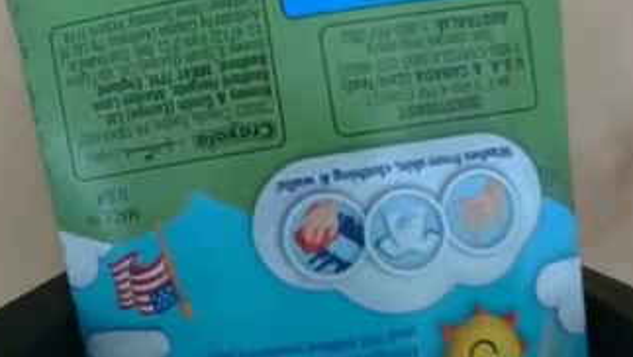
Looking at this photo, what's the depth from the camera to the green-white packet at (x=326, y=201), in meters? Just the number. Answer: 0.079
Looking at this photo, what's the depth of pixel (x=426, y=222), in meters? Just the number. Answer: 0.080
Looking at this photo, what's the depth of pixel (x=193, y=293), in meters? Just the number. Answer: 0.079
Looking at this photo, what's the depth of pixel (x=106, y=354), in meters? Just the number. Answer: 0.080
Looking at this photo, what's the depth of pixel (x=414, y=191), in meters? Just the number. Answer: 0.080
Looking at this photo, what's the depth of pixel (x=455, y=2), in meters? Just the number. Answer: 0.079
